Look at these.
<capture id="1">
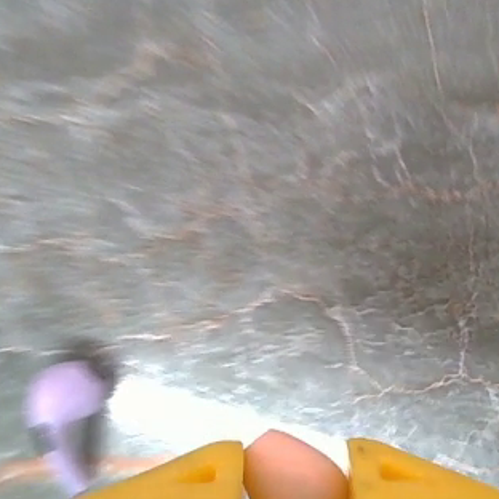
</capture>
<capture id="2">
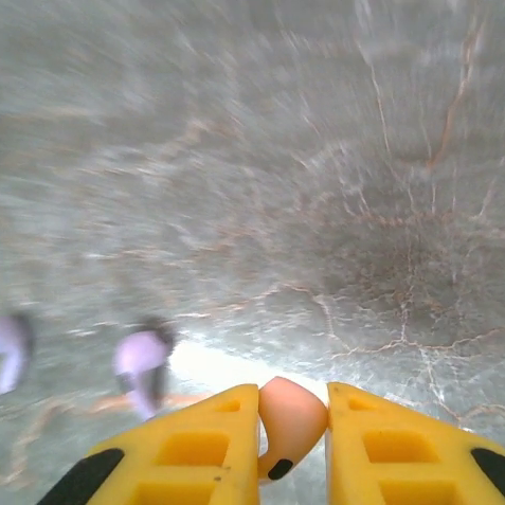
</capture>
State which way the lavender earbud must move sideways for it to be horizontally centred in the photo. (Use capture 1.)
Right
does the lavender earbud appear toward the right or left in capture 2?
Left
